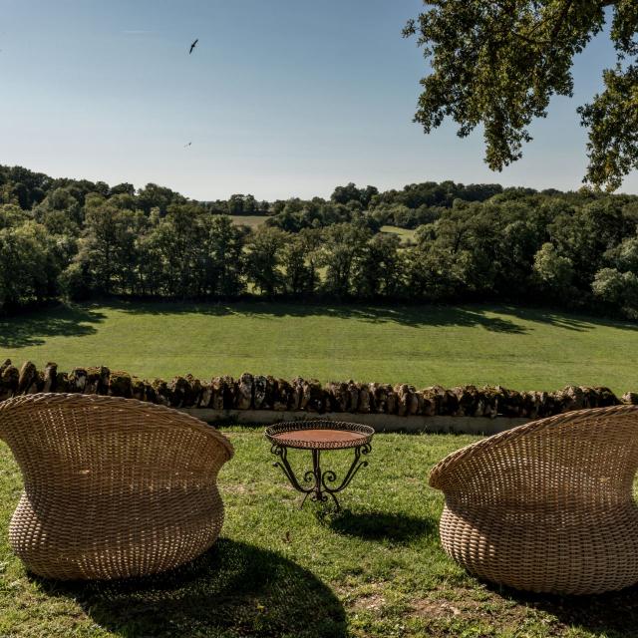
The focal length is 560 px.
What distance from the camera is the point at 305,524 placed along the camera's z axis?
4875mm

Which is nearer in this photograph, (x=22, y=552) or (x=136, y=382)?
(x=22, y=552)

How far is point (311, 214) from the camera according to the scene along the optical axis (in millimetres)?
79188

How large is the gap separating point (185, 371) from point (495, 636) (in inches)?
1190

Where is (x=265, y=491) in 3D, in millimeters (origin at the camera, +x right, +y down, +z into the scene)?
(-543, 1762, 5703)

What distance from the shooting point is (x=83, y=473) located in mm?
3545

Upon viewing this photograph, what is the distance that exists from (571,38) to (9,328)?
42916 millimetres

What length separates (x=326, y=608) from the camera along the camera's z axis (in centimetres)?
351

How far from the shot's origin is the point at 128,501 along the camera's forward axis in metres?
3.57

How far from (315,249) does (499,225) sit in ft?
65.8

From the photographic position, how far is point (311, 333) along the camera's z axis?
43.8m

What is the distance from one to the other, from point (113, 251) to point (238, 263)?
40.4ft

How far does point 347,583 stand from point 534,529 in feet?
4.26

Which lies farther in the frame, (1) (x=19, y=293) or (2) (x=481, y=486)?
(1) (x=19, y=293)

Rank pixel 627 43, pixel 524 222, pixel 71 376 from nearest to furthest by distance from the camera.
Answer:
pixel 71 376 < pixel 627 43 < pixel 524 222

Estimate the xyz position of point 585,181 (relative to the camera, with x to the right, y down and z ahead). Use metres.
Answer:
(6.13, -3.15, 12.87)

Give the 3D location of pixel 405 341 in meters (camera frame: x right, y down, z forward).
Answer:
(6.49, 1.69, 42.16)

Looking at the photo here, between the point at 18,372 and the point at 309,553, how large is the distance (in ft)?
19.7

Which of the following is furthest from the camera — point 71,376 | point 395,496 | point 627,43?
point 627,43

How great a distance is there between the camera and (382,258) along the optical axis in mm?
54188

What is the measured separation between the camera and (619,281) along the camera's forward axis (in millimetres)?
49625

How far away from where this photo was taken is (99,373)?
8391 mm

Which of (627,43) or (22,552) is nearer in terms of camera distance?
(22,552)
